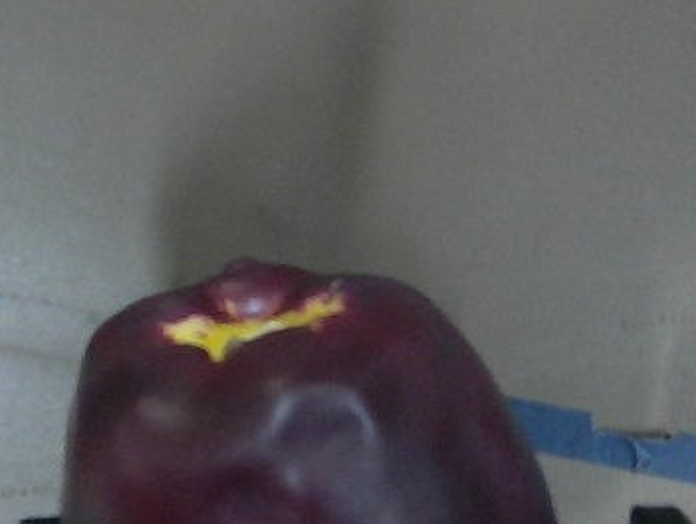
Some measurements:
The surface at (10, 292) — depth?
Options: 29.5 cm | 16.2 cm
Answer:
16.2 cm
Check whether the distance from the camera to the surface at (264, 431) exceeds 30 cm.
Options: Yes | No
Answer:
No
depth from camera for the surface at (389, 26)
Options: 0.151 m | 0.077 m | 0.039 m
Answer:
0.151 m
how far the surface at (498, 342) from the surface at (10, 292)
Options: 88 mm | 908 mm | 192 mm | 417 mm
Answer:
88 mm
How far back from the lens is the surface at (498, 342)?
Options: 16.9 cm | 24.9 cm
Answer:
16.9 cm
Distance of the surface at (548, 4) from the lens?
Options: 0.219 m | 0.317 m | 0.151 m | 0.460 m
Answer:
0.151 m
